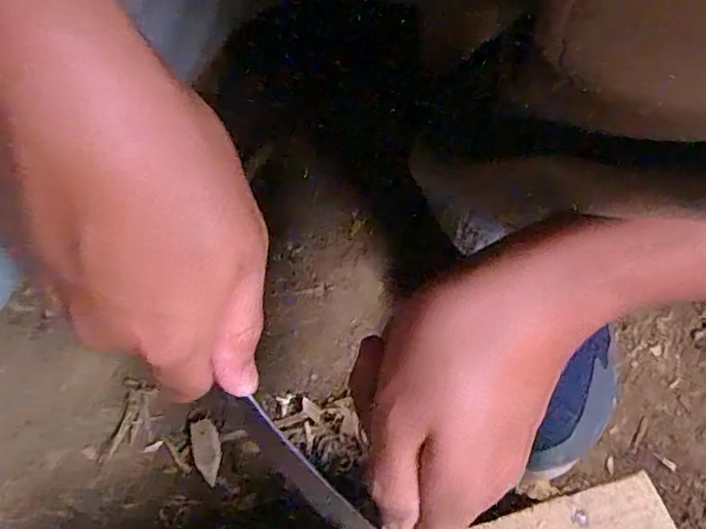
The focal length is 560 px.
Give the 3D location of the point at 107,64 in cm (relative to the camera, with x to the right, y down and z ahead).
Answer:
(-6.6, -5.3, 14.9)

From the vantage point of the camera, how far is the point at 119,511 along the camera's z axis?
0.35 metres

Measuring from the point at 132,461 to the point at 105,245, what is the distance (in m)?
0.26

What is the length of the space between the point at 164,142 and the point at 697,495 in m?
0.37

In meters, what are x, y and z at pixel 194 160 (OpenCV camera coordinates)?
(-0.047, -0.031, 0.166)

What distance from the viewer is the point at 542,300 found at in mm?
181

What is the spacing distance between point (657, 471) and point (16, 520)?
0.41 m

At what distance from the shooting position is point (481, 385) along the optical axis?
7.37 inches

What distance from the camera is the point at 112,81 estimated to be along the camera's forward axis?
0.15 m

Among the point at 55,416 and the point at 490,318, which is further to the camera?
the point at 55,416

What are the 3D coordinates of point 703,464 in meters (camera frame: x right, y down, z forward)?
(0.222, 0.127, 0.352)

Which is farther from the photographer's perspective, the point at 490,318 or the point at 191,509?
the point at 191,509

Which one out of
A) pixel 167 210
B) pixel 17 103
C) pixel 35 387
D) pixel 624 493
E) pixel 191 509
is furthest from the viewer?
pixel 35 387

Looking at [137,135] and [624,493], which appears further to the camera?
[624,493]

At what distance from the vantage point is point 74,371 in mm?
395

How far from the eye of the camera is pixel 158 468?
1.202 ft

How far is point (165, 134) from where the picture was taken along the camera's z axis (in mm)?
160

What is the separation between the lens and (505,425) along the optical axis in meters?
0.19

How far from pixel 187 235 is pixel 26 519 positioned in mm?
305

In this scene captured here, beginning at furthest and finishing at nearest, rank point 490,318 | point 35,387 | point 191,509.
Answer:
point 35,387, point 191,509, point 490,318

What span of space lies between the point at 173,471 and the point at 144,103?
28.2 cm

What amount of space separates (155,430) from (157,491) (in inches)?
1.55

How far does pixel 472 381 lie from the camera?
18.6cm
